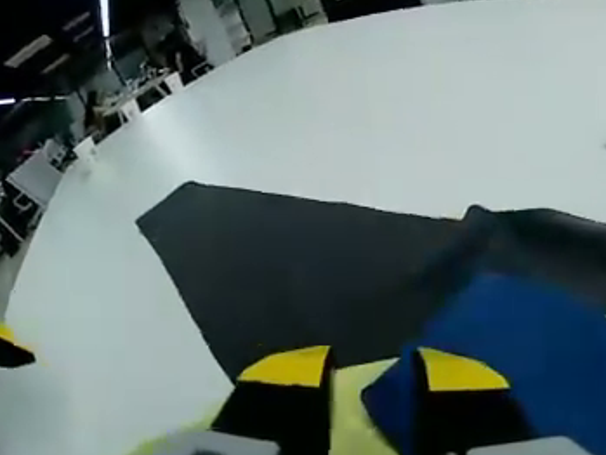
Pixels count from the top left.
> Give me the depth of the shirt at [294, 264].
The depth is 0.225 m.
> Estimate the camera's range to the spot at [82, 73].
It's roughly 4.861 m from the lens.
> How far away does the spot at [483, 66] sit from the point where this was shot?
0.355 m.
> How far are the shirt at [294, 264] and the spot at [82, 73] from each other?
The distance is about 6.396 m.
> As seen in the photo, which lies farther from the camera: the spot at [362, 351] or the spot at [264, 221]?
The farther one is the spot at [264, 221].
> which of the spot at [421, 113] and the spot at [151, 379] does the camera see from farther away
Looks like the spot at [421, 113].
